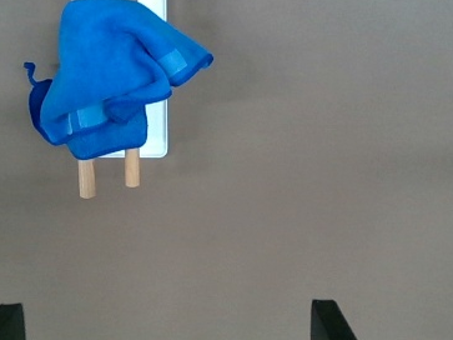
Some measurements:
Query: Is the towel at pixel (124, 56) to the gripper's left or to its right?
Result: left
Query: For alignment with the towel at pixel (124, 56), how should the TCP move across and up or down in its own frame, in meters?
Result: left: 0.056m, up: 0.101m
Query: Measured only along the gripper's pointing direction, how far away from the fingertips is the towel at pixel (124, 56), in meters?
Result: about 0.261m
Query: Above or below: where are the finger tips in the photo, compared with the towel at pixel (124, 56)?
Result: below
